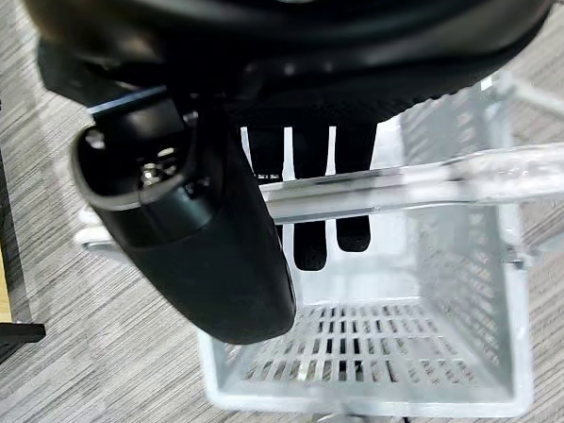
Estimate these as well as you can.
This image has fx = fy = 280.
Looking at this photo, is point (373, 143) farther from the camera than point (43, 419)?
No

How far would I have to move to get from point (262, 98) to point (103, 313) in a straight line (cm)? Reply in plain English.
Roughly 97.9 centimeters.

Which is farther away in this picture, point (103, 313) or point (253, 264)? Reply in plain English.
Point (103, 313) is further.

Depth to point (423, 37), please. (in cm) Reply in plain English.
5.2 centimeters or so.

Would you say point (262, 98) is behind point (434, 368), depth-wise, from the camera's view?
No

Give an estimate of the distance between point (253, 264) and point (373, 143). (in cm) Reply in plain English.
They're about 8.1 centimeters apart.

what's the real distance point (434, 368) to point (43, 419)
(in cm) Reply in plain English.
Approximately 104.6 centimeters.

